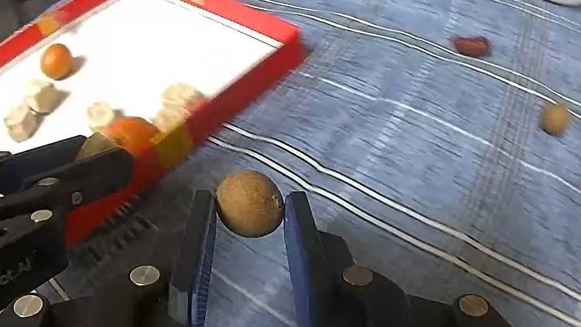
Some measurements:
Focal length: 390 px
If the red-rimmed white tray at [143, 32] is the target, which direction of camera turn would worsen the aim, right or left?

right

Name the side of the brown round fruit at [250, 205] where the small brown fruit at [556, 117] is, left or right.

right

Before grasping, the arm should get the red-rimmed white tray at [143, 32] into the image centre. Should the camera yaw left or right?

left

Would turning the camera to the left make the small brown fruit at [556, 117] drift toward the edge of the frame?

yes

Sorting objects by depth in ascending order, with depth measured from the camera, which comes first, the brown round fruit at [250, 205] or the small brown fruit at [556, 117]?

the brown round fruit

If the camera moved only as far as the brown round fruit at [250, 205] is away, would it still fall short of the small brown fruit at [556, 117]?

yes

